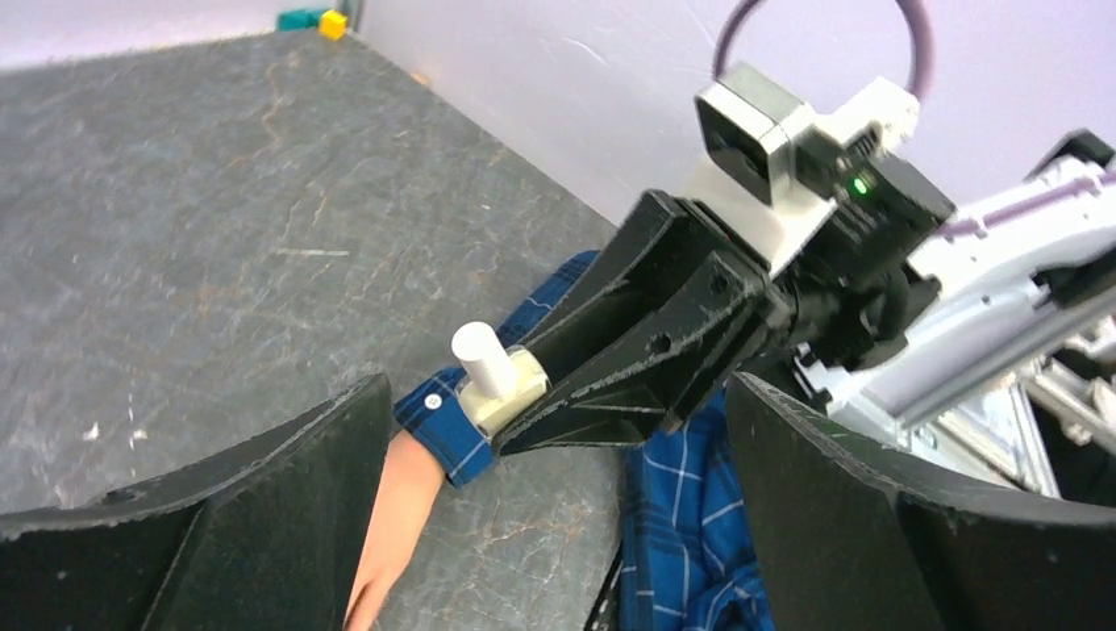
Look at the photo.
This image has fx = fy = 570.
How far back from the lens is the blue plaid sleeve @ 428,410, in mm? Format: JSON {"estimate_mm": 431}
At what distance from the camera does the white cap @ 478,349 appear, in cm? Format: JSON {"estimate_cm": 19.6}
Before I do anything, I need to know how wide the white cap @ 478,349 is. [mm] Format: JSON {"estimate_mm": 15}
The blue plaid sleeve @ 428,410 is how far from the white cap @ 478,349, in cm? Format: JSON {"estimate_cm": 25.4}
